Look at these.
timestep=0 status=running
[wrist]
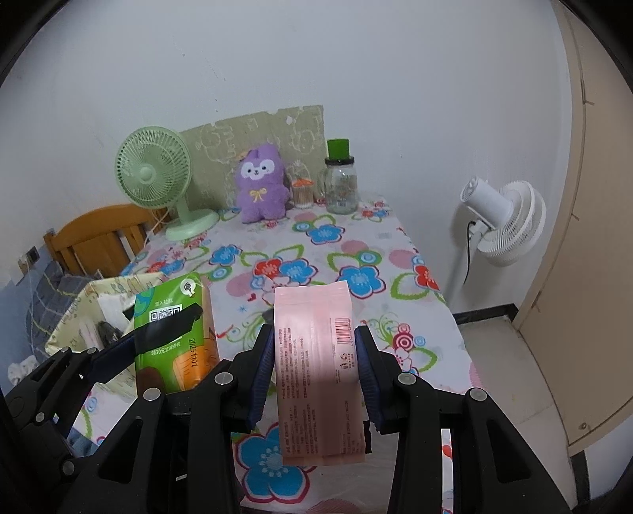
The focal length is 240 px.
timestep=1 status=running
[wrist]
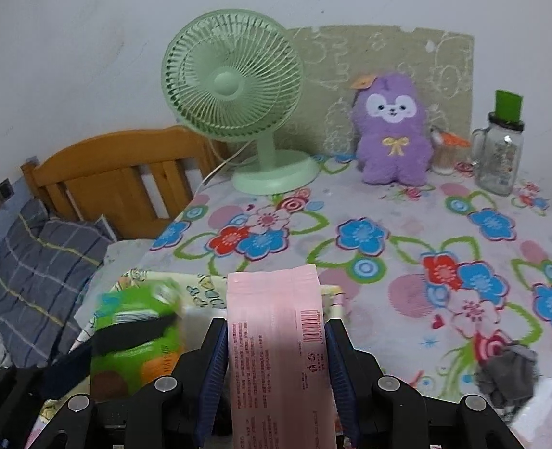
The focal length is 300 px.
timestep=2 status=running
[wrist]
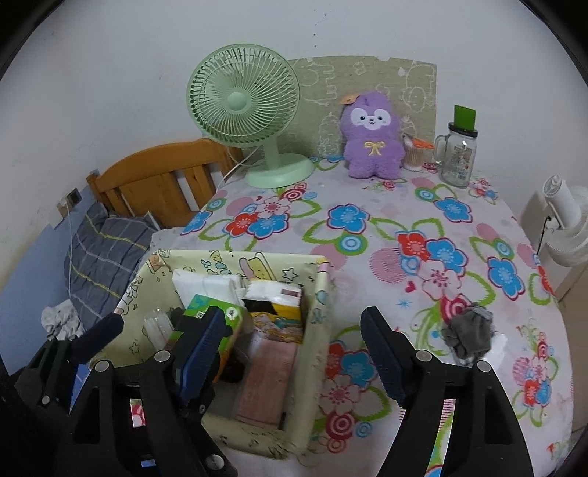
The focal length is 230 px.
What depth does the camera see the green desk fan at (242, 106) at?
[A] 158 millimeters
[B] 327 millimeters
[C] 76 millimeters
B
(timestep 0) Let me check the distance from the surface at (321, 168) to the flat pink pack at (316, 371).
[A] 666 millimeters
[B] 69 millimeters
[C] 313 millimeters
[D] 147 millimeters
A
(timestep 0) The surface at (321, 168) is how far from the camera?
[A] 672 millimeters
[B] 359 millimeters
A
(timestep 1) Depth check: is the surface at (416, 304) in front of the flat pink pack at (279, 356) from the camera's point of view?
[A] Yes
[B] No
B
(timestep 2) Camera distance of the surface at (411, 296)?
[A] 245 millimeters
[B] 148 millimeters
A
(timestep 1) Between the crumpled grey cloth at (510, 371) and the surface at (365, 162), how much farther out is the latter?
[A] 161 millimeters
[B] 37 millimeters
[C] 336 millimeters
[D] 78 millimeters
C
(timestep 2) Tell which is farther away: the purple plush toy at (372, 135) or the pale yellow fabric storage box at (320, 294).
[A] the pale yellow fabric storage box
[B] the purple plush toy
B
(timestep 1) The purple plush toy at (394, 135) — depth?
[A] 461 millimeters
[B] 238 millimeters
A
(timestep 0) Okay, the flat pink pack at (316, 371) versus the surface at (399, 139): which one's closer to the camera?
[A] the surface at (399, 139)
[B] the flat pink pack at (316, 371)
B
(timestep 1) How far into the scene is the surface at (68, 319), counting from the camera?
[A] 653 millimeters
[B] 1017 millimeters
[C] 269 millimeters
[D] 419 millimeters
A
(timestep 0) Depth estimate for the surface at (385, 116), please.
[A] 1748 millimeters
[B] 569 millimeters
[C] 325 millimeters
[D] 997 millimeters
B
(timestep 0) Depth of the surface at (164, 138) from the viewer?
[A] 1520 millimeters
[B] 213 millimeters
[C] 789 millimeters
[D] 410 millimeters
D
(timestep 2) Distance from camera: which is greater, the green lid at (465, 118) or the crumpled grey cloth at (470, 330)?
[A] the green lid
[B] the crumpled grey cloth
A
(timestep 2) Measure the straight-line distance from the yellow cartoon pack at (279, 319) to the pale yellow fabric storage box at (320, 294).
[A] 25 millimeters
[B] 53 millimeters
B
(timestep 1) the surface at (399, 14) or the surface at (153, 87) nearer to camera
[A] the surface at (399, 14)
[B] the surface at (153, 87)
A
